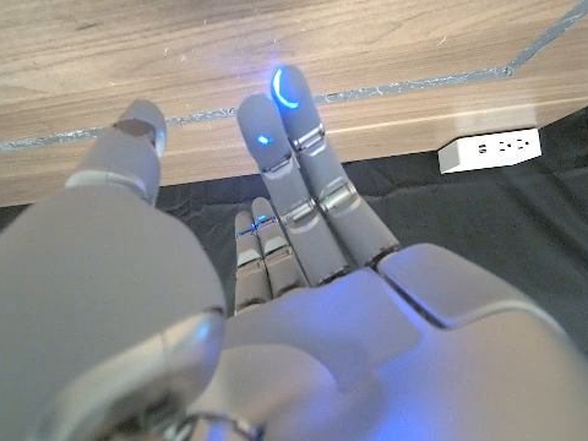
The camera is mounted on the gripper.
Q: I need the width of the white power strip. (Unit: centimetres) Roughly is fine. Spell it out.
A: six centimetres
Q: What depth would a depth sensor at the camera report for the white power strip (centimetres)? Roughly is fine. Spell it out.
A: forty-seven centimetres
